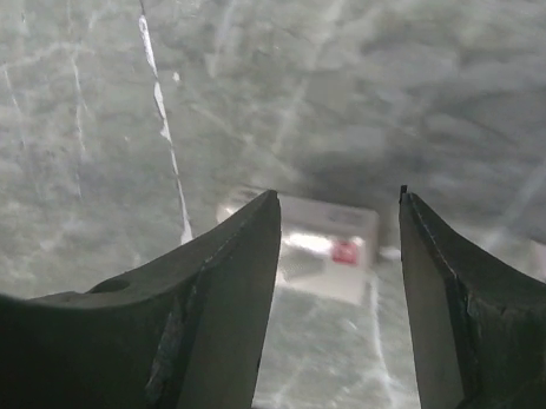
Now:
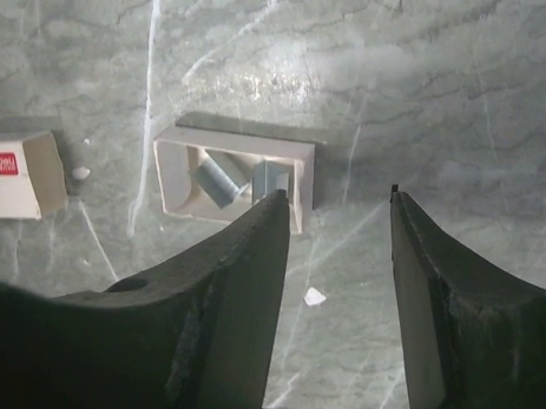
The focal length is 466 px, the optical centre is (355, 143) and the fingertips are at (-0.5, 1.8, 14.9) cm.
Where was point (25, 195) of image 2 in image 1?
[355, 283]
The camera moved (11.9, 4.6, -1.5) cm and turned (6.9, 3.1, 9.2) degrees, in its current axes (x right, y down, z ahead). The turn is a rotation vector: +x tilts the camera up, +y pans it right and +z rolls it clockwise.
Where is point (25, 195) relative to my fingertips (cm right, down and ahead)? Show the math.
Match in image 1: (355, 283)
Lens distortion: small
Corrected for the turn = (355, 283) rotated by (-6.9, -3.1, -9.2) degrees = (357, 347)
Shift in x = 357 - 25 = 332 px
Pixels from centre = 357 - 355 = 2 px
Depth = (focal length * move right - pixels from centre * move ahead) / shift = (466 * 11.9 - 2 * (-1.5)) / 332 = (5545.4 - (-3)) / 332 = 5548.4 / 332 = 16.7 cm
Right of the camera: about -12.0 cm
Down from the camera: about 1.9 cm
Offset = (right, down, depth) - fingertips = (-12.0, 1.9, 16.7) - (-0.5, 1.8, 14.9) = (-11.5, 0.1, 1.8) cm
Would closing now pinch that exact spot? no
